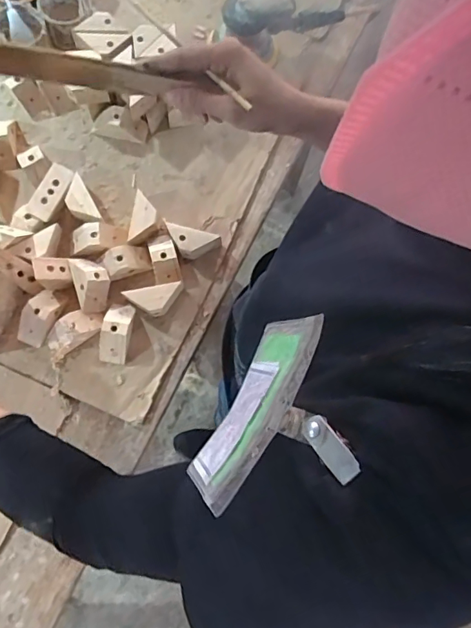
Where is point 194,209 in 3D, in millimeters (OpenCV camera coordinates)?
(-63, -161, 730)

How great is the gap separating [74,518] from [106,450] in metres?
0.321

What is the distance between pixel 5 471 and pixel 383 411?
0.993 feet

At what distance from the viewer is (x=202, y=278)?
70.9 cm

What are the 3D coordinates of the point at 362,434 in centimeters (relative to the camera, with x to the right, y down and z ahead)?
(4.7, 4.5, 17.5)

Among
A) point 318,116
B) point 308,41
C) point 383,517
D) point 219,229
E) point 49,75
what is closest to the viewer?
point 383,517

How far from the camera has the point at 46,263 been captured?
2.120 ft

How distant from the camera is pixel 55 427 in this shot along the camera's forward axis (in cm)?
65.0

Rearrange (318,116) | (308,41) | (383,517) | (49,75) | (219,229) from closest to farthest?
(383,517)
(49,75)
(318,116)
(219,229)
(308,41)

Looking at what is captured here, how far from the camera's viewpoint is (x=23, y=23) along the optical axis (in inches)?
29.20

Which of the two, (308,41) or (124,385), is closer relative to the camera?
(124,385)

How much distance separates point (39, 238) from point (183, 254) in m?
0.202

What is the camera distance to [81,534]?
331 mm

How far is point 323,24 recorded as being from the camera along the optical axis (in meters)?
0.792

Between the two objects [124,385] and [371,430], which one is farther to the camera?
[124,385]

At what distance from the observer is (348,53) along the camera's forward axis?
849 millimetres

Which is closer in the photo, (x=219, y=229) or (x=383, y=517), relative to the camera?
(x=383, y=517)

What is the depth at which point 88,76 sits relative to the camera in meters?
0.386

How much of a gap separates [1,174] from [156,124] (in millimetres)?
248

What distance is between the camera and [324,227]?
1.052 ft

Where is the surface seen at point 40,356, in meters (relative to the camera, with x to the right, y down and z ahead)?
(-0.273, 0.060, 0.662)

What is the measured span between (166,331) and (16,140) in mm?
379

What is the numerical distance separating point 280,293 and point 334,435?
12.9 cm
